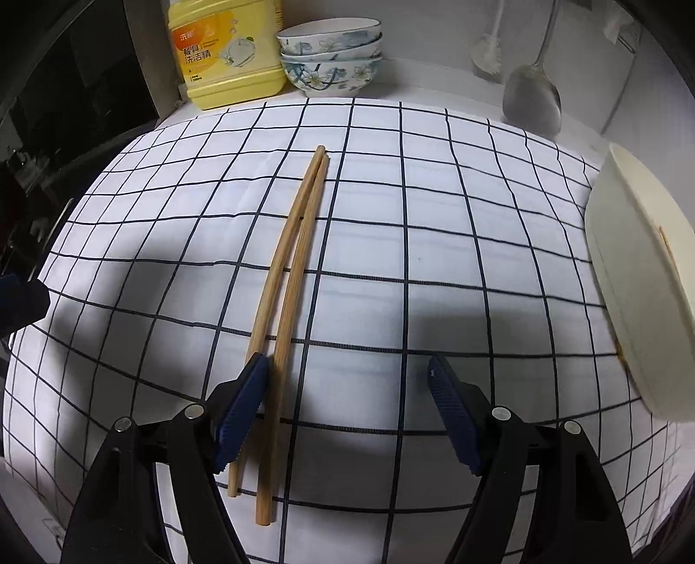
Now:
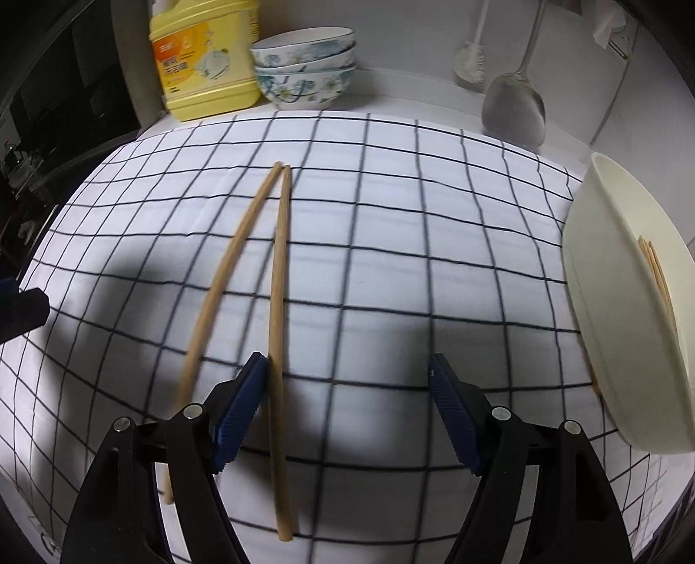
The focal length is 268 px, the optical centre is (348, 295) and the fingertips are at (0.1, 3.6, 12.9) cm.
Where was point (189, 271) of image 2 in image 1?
[243, 250]
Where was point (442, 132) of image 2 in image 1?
[471, 121]
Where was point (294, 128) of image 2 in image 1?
[330, 114]
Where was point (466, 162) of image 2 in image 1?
[494, 150]
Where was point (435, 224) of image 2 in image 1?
[476, 206]
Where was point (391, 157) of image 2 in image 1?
[427, 144]
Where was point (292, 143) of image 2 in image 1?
[330, 128]
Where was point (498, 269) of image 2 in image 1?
[534, 248]
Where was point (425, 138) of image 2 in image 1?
[456, 126]
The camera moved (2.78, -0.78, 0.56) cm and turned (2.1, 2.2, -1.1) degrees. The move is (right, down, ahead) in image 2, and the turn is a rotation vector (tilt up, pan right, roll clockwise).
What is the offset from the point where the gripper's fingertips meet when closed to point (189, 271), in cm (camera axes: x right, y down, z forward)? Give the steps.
Same point in image 1: (243, 250)
Lens distortion: too large to triangulate
Depth ≈ 14.2 cm
Right of the camera ≈ -9.7 cm
Down from the camera ≈ -1.5 cm
Offset = (right, down, depth) - fingertips = (-9.7, -1.5, 14.2) - (0.1, 3.6, 12.9) = (-9.8, -5.1, 1.3) cm
Between the fingers? no
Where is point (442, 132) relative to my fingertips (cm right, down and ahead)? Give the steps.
Same point in image 1: (471, 121)
Lens distortion: too large to triangulate
Depth ≈ 21.5 cm
Right of the camera ≈ 9.2 cm
Down from the camera ≈ -16.0 cm
Offset = (right, down, depth) - fingertips = (9.2, -16.0, 21.5) - (0.1, 3.6, 12.9) = (9.1, -19.6, 8.6) cm
Between the fingers? no
